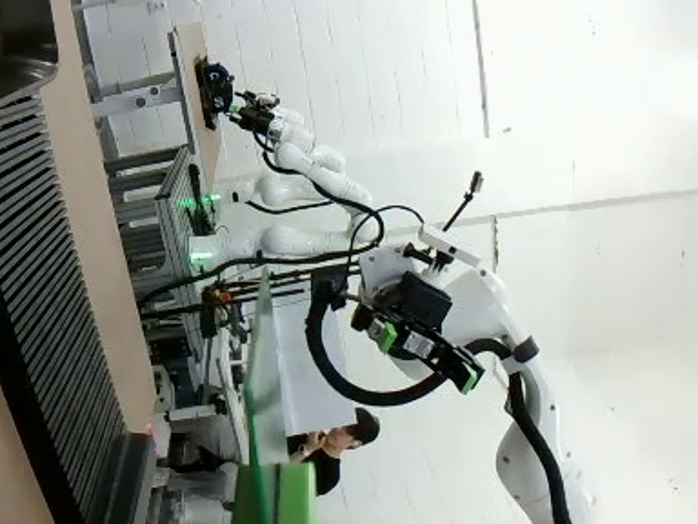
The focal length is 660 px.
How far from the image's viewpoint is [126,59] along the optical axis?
3557 mm

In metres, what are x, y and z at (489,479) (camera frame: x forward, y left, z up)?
(4.046, -0.939, -1.377)

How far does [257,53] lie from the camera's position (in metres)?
3.906

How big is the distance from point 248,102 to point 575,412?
10.956 feet

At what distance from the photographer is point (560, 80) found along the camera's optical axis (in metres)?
4.284

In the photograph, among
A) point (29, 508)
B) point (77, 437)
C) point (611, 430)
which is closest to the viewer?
point (29, 508)

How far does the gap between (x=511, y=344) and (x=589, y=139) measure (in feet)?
13.359

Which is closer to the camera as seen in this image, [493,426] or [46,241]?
[46,241]

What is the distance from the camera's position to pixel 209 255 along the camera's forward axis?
2.462 m

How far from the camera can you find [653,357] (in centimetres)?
504.0

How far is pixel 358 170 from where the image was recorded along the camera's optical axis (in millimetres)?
4327

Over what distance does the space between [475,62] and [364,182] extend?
3.576 feet

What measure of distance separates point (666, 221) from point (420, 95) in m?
2.285

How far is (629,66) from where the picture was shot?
4307 mm

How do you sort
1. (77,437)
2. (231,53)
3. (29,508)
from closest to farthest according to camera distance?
(29,508)
(77,437)
(231,53)

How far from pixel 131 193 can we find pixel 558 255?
3355 millimetres

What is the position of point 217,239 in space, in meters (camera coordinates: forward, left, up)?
(2.600, 0.524, 0.094)

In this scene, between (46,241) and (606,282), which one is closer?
(46,241)

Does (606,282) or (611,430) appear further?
(606,282)

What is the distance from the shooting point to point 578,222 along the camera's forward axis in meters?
4.742

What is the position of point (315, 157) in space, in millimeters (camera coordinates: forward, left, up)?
(2627, 129, 421)

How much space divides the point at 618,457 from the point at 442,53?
2857 mm

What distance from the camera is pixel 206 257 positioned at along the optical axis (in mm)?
2423
